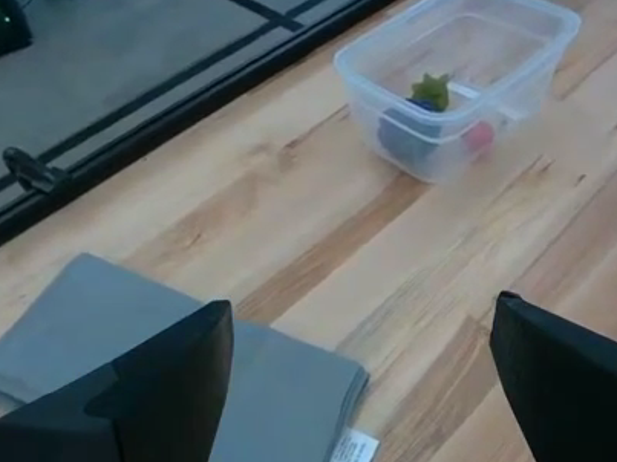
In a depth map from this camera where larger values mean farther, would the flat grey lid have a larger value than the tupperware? no
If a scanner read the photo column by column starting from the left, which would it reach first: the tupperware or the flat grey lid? the flat grey lid
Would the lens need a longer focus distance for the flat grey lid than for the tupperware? no
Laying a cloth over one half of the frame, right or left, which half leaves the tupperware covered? right
